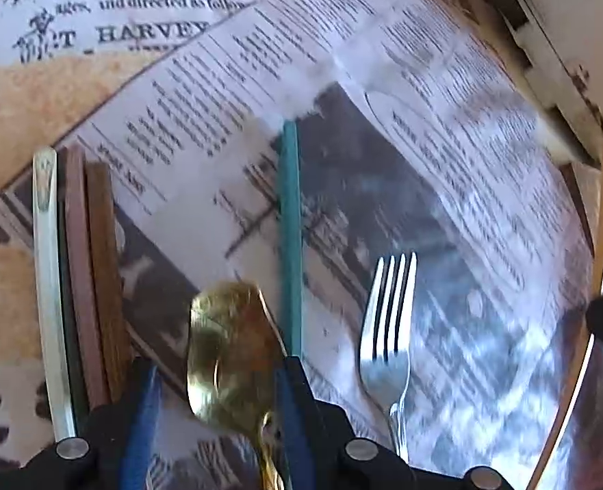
**Which one is farther, camera-wise: the surface at (462,313) or the surface at (18,18)?**
the surface at (462,313)

**Which one is farther, camera-wise: the surface at (240,308) or the surface at (503,330)?**
the surface at (503,330)

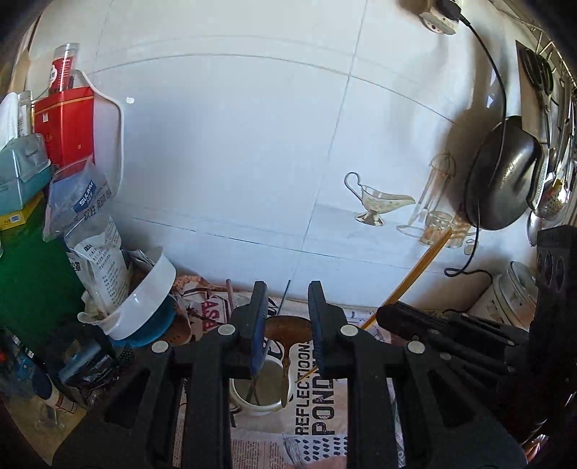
**Which one is farther, camera-wise: the surface at (382,289) or the surface at (325,86)?**
the surface at (382,289)

**Which one is farther, camera-wise: the surface at (424,263) or the surface at (179,317)?**
the surface at (179,317)

